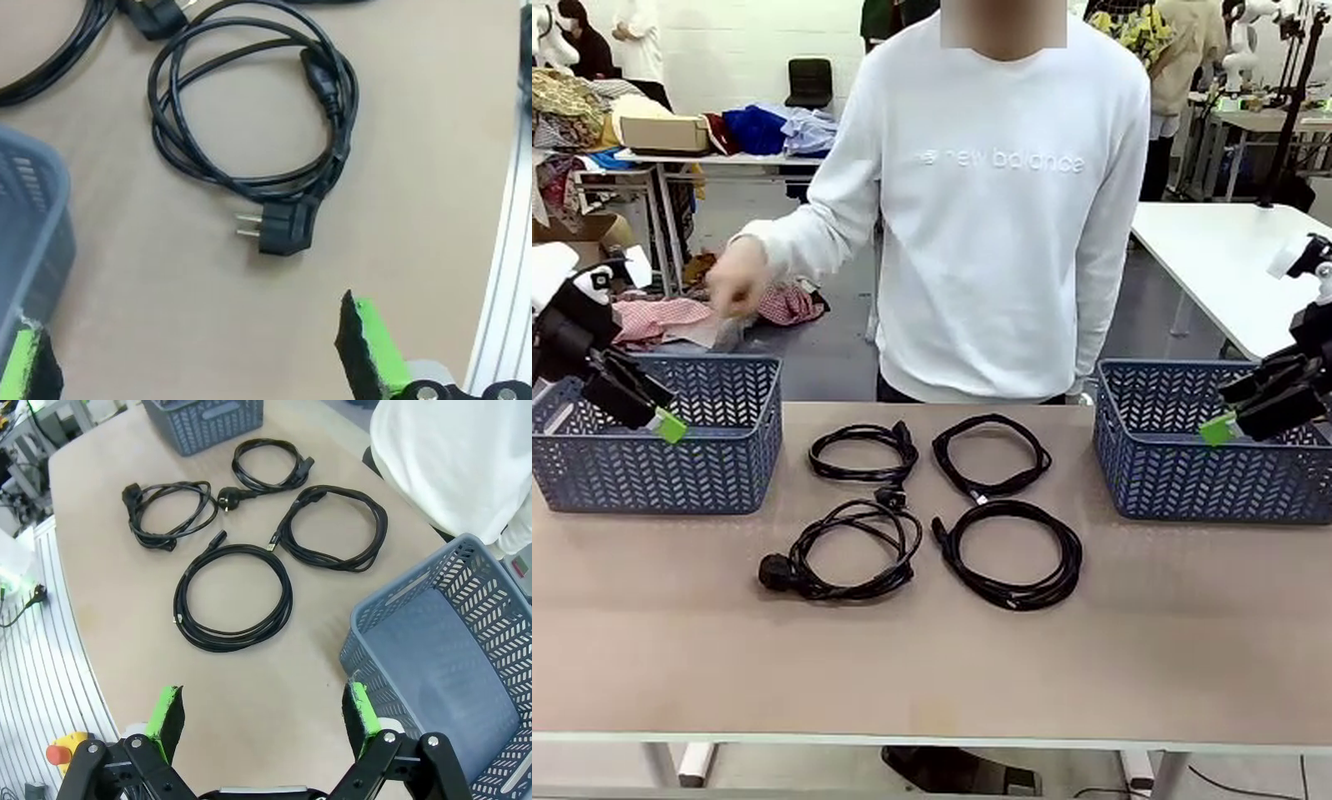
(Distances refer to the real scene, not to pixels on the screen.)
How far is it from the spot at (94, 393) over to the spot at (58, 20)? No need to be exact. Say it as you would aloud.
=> twenty-nine centimetres
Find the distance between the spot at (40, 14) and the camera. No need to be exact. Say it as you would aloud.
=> thirty-eight centimetres
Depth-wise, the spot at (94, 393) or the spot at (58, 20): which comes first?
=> the spot at (94, 393)
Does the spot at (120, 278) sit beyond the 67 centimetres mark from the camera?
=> no
